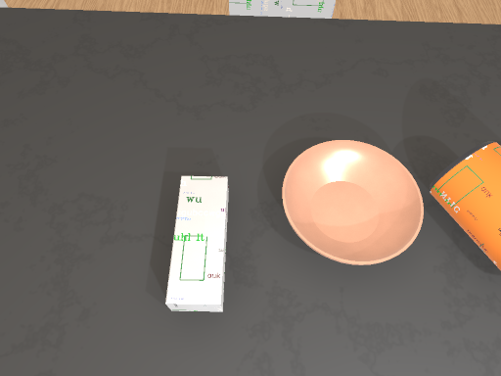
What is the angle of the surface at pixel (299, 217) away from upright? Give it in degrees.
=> about 52 deg
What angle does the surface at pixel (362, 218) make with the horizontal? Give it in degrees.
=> about 0 deg
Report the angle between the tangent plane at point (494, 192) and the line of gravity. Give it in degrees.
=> about 55 deg
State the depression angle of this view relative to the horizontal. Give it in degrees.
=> about 60 deg
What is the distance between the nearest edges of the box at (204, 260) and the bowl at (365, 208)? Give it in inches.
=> about 2.1 inches
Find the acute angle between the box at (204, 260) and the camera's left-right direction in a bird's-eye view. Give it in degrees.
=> about 89 deg
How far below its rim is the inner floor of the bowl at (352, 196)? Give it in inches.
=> about 1.2 inches
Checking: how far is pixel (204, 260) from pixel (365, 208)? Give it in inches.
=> about 6.8 inches
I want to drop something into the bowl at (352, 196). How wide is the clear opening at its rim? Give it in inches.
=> about 5.1 inches
